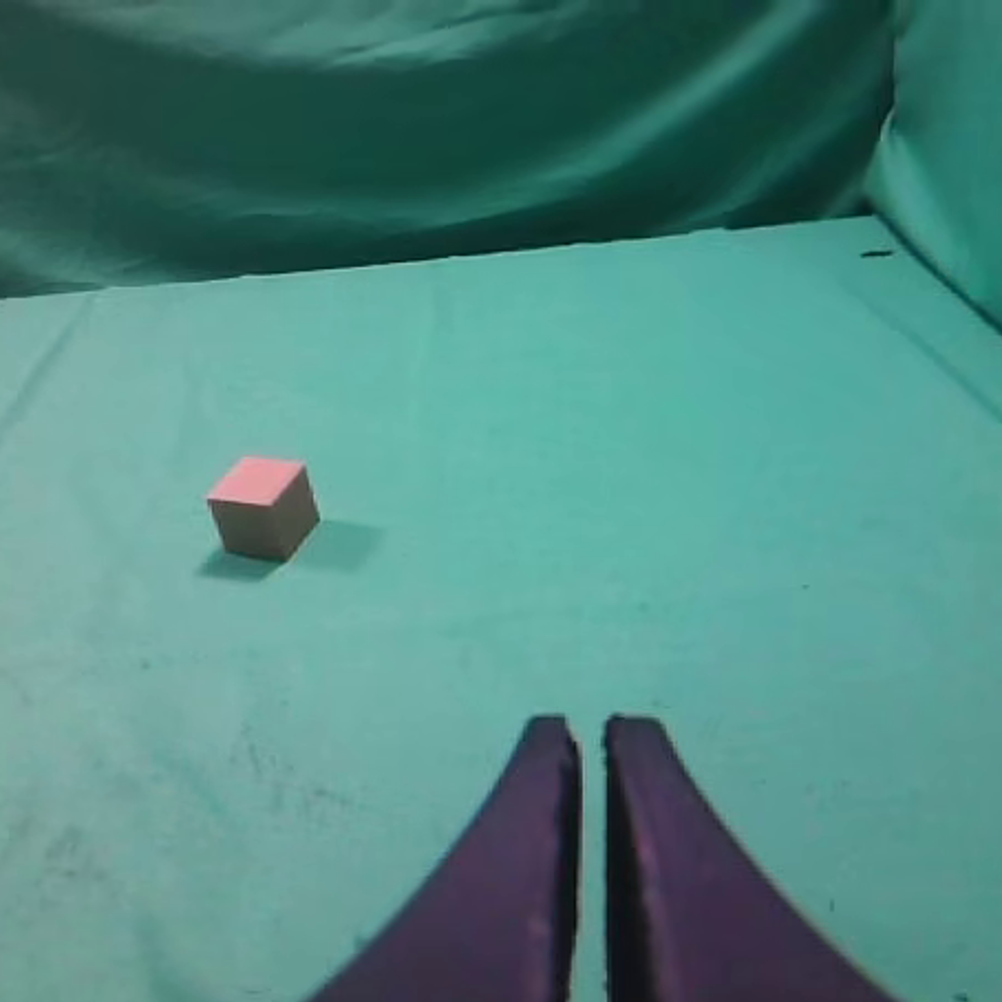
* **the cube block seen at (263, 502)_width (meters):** 0.040
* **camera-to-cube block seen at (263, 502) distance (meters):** 0.412
